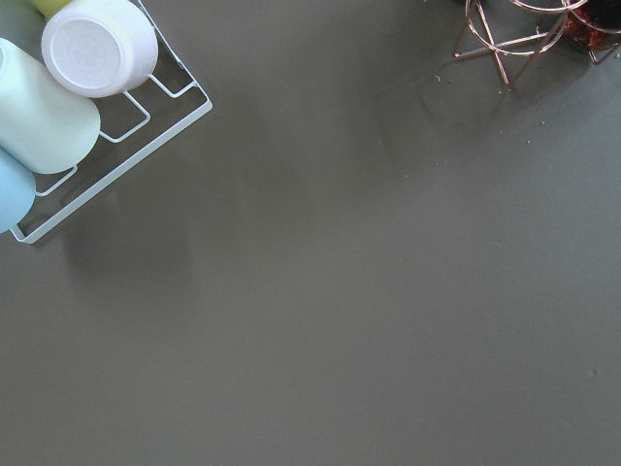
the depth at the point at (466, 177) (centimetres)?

About 42.5 centimetres.

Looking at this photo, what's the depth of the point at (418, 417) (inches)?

The depth is 15.4 inches.

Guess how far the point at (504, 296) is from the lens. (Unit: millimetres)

It's roughly 404 millimetres from the lens.

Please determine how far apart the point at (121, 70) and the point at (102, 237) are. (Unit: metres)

Somewhere around 0.187 metres.

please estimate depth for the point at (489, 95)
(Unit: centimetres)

Roughly 43.7 centimetres from the viewpoint.

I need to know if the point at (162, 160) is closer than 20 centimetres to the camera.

No.

